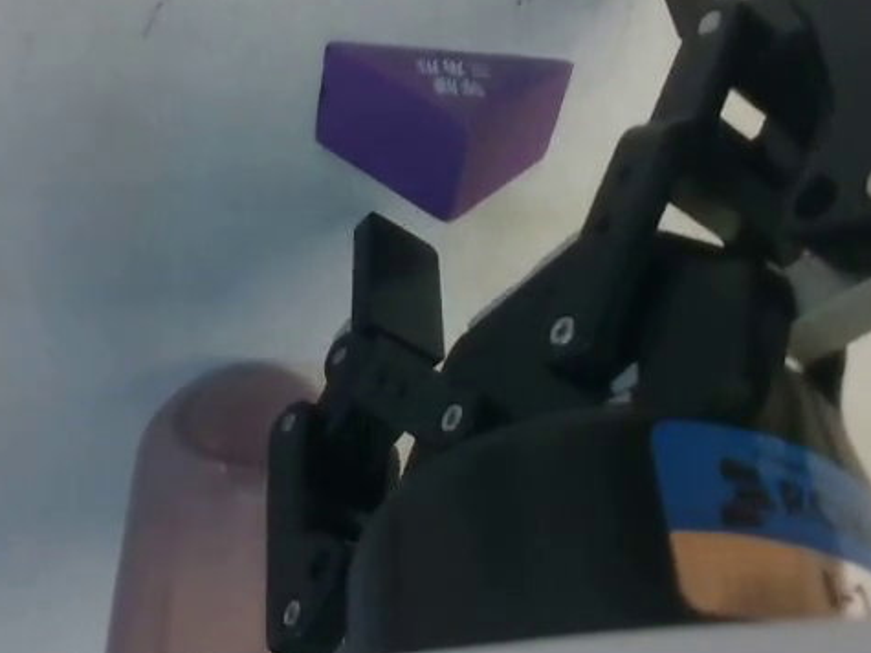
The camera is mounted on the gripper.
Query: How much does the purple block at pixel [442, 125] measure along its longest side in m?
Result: Maybe 0.06 m.
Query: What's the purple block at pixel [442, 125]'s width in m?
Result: Something like 0.04 m.
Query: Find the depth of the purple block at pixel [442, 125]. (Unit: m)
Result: Close to 0.24 m.
